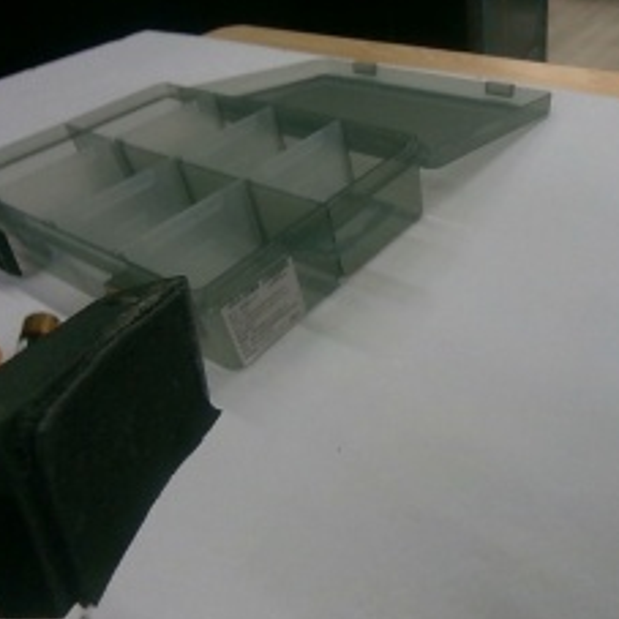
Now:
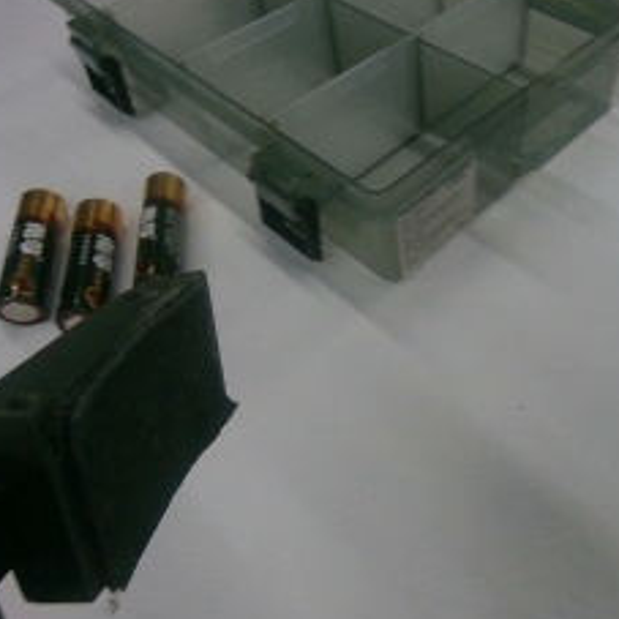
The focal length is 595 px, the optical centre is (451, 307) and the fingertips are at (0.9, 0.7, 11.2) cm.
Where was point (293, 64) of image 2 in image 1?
[154, 215]
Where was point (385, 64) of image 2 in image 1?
[221, 203]
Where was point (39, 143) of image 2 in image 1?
out of view
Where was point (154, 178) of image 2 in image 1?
[30, 319]
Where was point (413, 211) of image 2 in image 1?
[238, 304]
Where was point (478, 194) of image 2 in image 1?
[304, 291]
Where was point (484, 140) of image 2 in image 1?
[296, 245]
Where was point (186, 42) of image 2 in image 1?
[63, 208]
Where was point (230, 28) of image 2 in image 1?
[97, 193]
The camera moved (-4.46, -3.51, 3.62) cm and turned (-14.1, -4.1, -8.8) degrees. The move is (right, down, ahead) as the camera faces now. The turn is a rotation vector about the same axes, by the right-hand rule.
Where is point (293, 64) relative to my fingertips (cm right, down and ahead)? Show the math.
Match in image 1: (154, 215)
Lens distortion: small
With the camera's turn undone = (154, 215) rotated by (14.1, 4.1, 8.8) degrees = (214, 17)
Disparity in x = 214 - 293 = -79 px
Pixels from centre = 214 - 451 = -237 px
Depth = (focal length × move right - pixels from centre × move ahead) / disparity = (595 × (-4.46) - (-237) × 3.62) / (-79) = (-2653.7 - (-857.94)) / (-79) = -1795.76 / (-79) = 22.7 cm
Right of the camera = (x - centre x) × depth / focal length = (293 - 451) × 22.7 / 595 = -6.0 cm
Down from the camera = (y - centre y) × depth / focal length = (64 - 307) × 22.7 / 595 = -9.3 cm
Offset = (right, down, depth) - fingertips = (-6.0, -9.3, 22.7) - (0.9, 0.7, 11.2) = (-6.9, -10.0, 11.5) cm
Would the fingertips close on that exact spot? no
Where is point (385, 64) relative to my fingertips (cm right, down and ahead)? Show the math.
Match in image 1: (221, 203)
Lens distortion: small
With the camera's turn undone = (221, 203) rotated by (14.1, 4.1, 8.8) degrees = (283, 13)
Disparity in x = 283 - 385 = -102 px
Pixels from centre = 283 - 451 = -168 px
Depth = (focal length × move right - pixels from centre × move ahead) / disparity = (595 × (-4.46) - (-168) × 3.62) / (-102) = (-2653.7 - (-608.16)) / (-102) = -2045.54 / (-102) = 20.1 cm
Right of the camera = (x - centre x) × depth / focal length = (385 - 451) × 20.1 / 595 = -2.2 cm
Down from the camera = (y - centre y) × depth / focal length = (64 - 307) × 20.1 / 595 = -8.2 cm
Offset = (right, down, depth) - fingertips = (-2.2, -8.2, 20.1) - (0.9, 0.7, 11.2) = (-3.1, -8.9, 8.9) cm
Would the fingertips close on that exact spot? no
